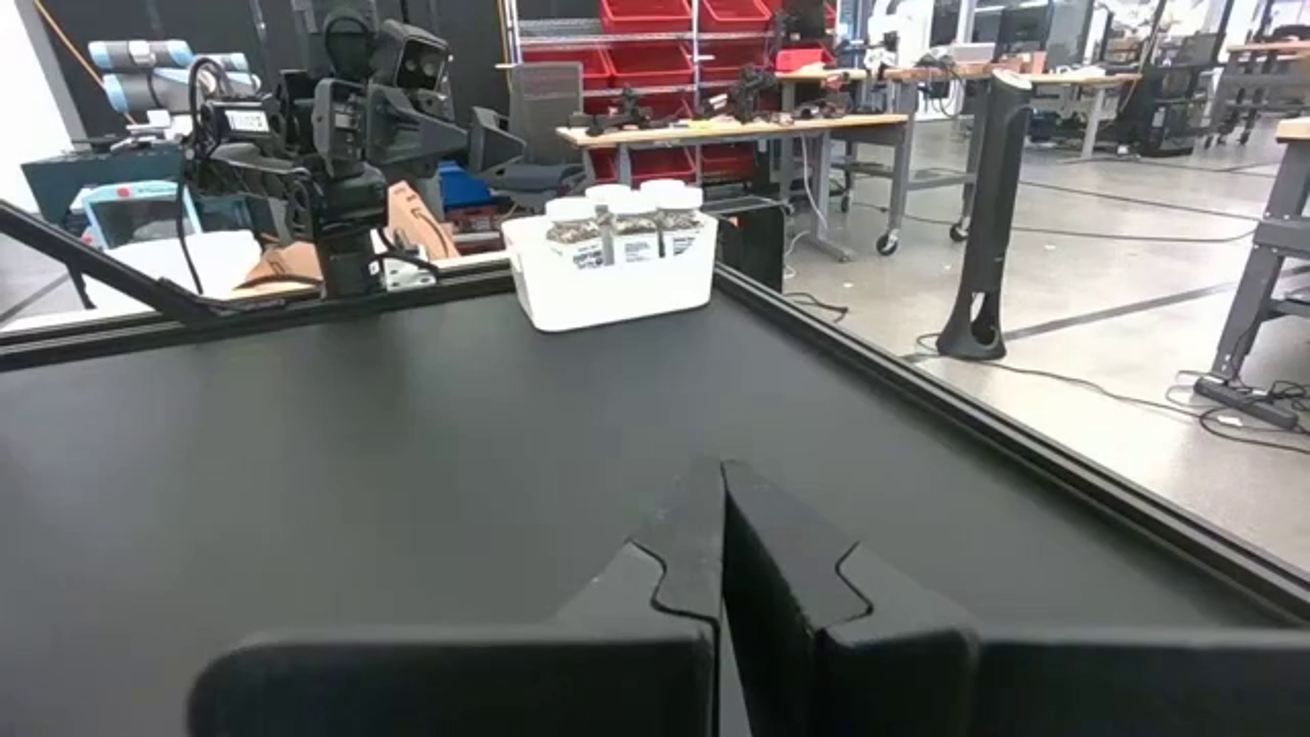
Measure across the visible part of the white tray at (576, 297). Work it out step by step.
Physical size ≈ 19.0 cm
Opposite edges: (515, 275), (712, 270)
Size in pixels = sqrt((712 - 515)^2 + (275 - 270)^2) = 197 px
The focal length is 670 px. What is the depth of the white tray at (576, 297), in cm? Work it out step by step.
Distance from the camera = focal length * physical size / size in pixels = 670 * 19.0 / 197 = 64.6 cm
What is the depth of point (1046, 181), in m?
5.213
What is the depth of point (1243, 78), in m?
4.689
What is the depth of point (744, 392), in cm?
49.3
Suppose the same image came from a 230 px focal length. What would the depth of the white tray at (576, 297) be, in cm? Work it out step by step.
Distance from the camera = focal length * physical size / size in pixels = 230 * 19.0 / 197 = 22.2 cm
